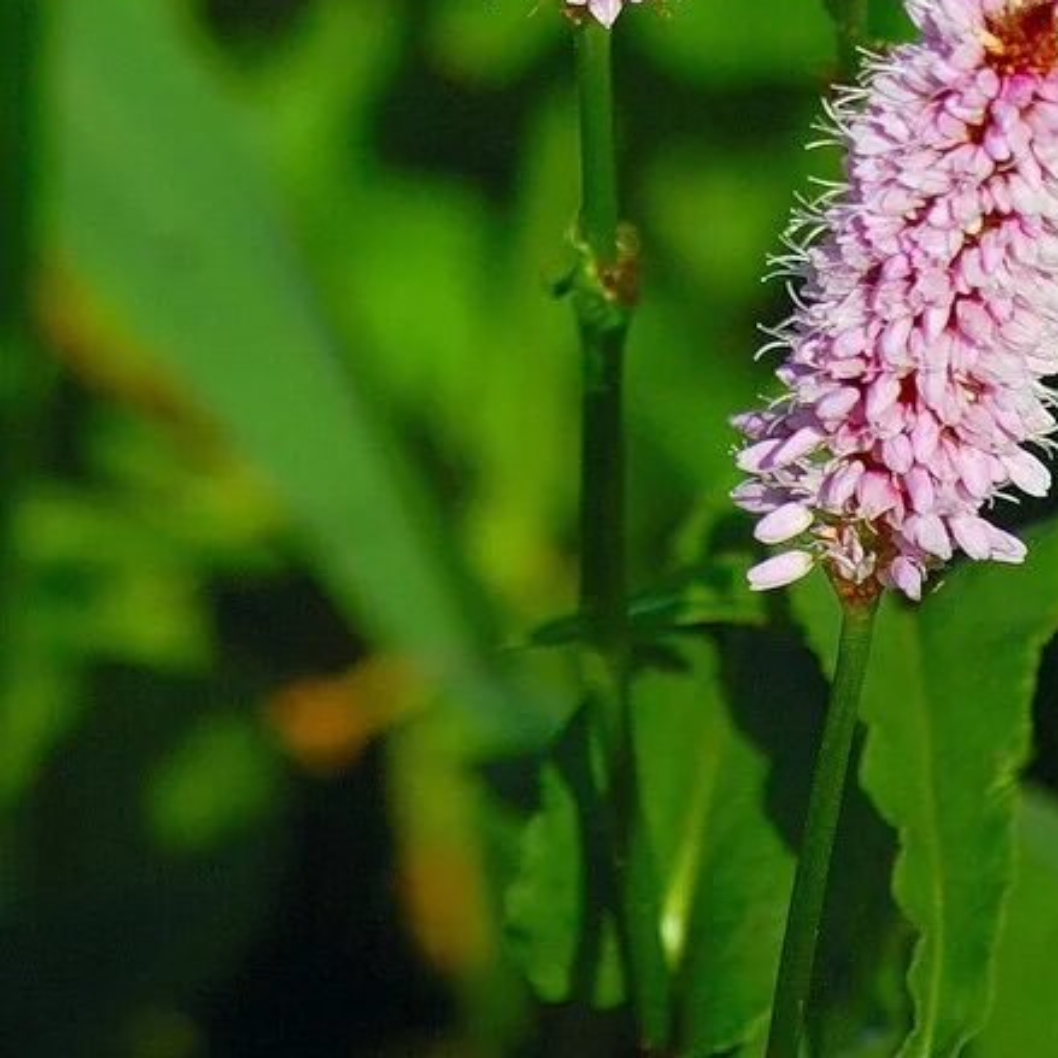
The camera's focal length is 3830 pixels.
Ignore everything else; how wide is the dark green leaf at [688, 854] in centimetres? 2.3 centimetres
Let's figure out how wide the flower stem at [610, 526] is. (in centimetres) 0.3 centimetres
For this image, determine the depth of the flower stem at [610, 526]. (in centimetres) 30.2 centimetres
